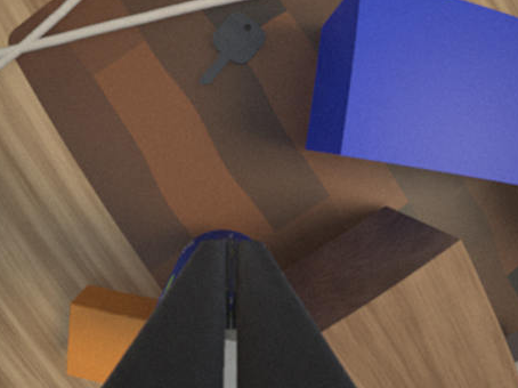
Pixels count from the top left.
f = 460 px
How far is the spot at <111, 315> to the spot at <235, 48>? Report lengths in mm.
155
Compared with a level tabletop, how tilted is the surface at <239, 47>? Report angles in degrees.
0
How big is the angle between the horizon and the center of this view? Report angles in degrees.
83
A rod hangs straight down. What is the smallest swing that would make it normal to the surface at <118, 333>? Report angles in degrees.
0
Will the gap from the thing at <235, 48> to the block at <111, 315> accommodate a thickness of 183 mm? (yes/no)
No.
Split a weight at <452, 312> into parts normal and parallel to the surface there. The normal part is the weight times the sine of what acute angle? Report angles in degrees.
90
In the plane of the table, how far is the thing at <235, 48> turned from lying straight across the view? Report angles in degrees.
51
